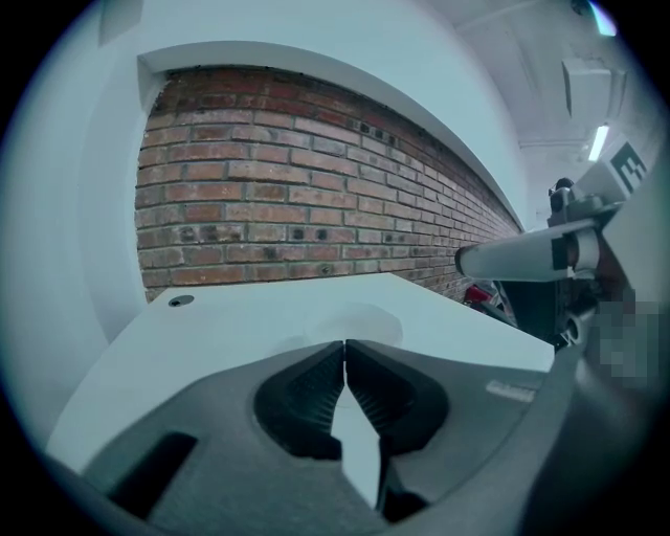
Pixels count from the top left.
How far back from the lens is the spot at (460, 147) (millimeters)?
Approx. 575 millimeters.
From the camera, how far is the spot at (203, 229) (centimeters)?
Approx. 35.2 centimeters.
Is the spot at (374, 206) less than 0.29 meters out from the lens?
No.
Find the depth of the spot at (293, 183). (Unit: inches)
Approx. 16.9 inches.
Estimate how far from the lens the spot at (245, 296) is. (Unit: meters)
Approx. 0.368 meters.
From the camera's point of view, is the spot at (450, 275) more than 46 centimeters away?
Yes.
